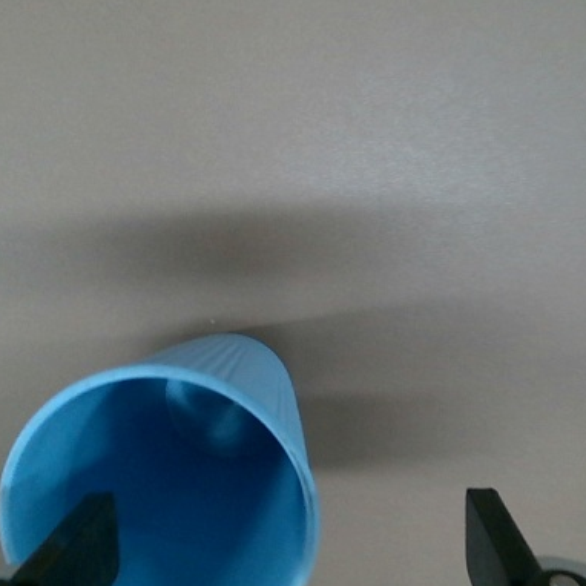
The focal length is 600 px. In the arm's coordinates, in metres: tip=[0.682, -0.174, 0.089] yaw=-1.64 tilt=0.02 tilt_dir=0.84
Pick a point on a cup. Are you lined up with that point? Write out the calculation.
Cup: at (166, 503)
Spot straight below the gripper: (307, 396)
Gap right in the image ≈ -0.050 m
Gap up in the image ≈ -0.027 m
Image right, in the arm's axes = (cos(yaw), sin(yaw)) = (cos(-1.64), sin(-1.64)) = (-0.069, -0.998)
Image up, in the arm's axes = (-sin(yaw), cos(yaw)) = (0.998, -0.069)
Move = gap right × image right + gap up × image up = -0.050 × (-0.069, -0.998) + (-0.027) × (0.998, -0.069) = (-0.023, 0.052) m
Target = tip + move = (0.682, -0.174) + (-0.023, 0.052) = (0.659, -0.122) m
Length of the move = √((-0.023)² + 0.052²) = 0.057 m
Lined up (within 0.02 m)? 0.057 ≥ 0.02, so no
